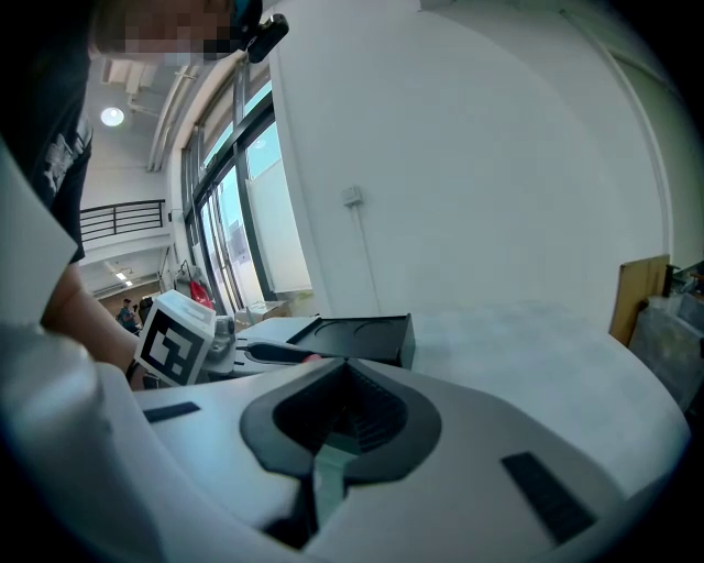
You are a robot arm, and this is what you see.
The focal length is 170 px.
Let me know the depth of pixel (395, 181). 0.632 m.
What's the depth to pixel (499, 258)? 0.523 m.
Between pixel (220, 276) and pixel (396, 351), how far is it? 2.780 m.
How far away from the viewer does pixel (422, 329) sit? 0.395 m.
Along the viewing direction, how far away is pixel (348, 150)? 0.674 m.
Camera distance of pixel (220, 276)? 2.121 m.
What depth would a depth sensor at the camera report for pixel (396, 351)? 0.240 m.
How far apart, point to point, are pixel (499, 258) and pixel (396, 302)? 0.481 m.
